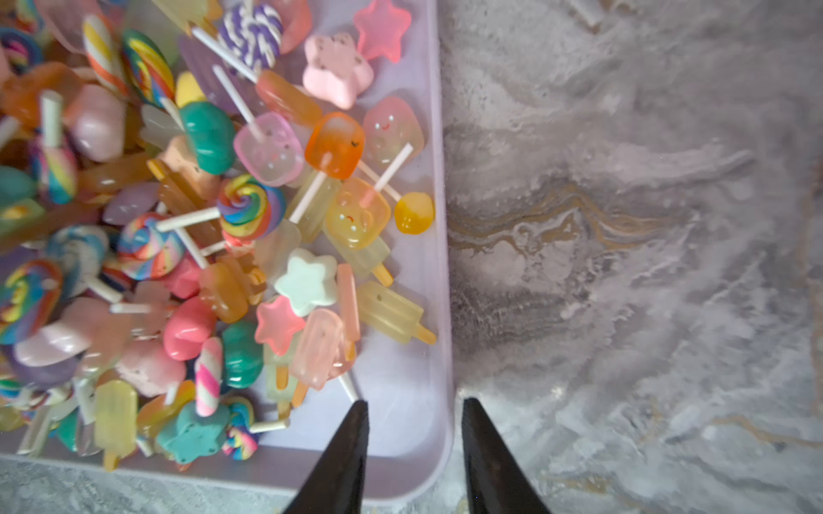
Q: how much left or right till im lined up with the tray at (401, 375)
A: left 5 mm
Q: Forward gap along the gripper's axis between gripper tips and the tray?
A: 24 mm
